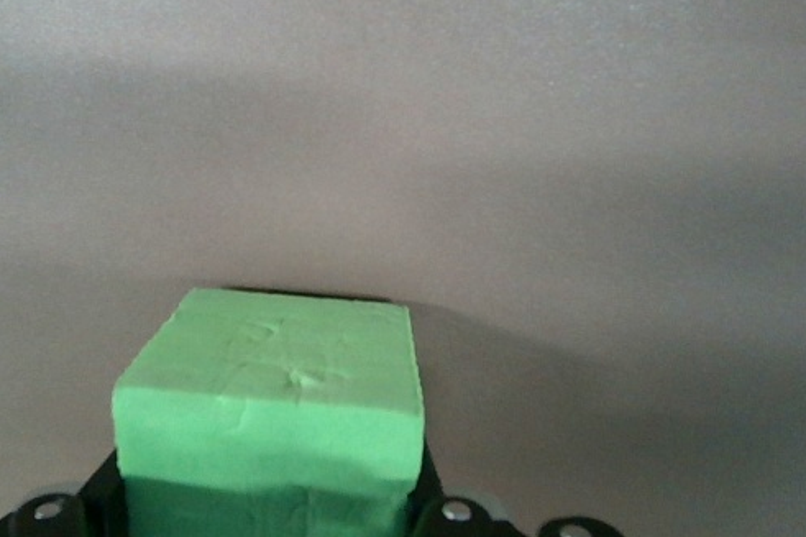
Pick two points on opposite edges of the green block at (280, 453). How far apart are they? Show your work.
True size ≈ 5.7 cm
Endpoints: (119, 453), (421, 453)
Apparent size = 421 - 119 = 302 px
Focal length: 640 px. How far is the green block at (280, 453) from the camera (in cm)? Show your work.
Depth = focal length · true size / apparent size = 640 · 5.7 / 302 = 12.1 cm
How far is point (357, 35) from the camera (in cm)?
16.4
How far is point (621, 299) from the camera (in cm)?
17.5
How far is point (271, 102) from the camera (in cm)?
17.0
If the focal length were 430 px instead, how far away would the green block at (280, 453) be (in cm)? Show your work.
Depth = focal length · true size / apparent size = 430 · 5.7 / 302 = 8.1 cm
